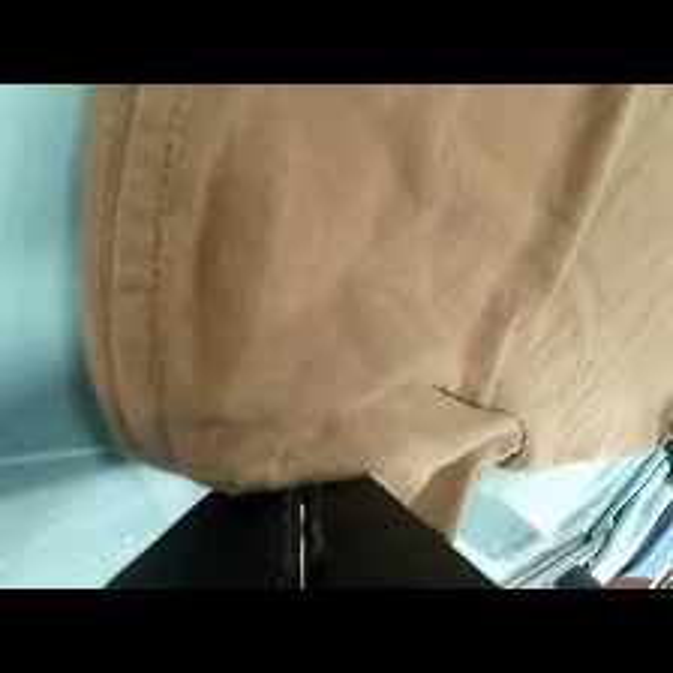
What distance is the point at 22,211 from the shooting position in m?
0.093

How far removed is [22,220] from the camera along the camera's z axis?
0.094m

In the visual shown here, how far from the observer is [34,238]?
0.096m
